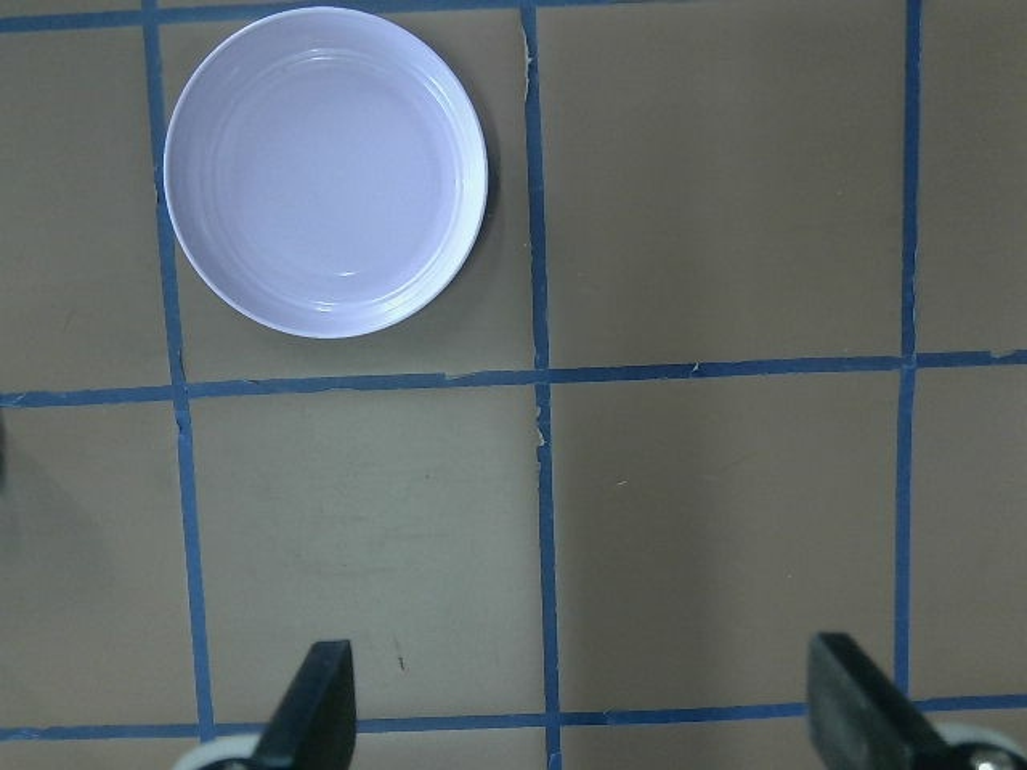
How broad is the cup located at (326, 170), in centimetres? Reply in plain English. roughly 20.2 centimeters
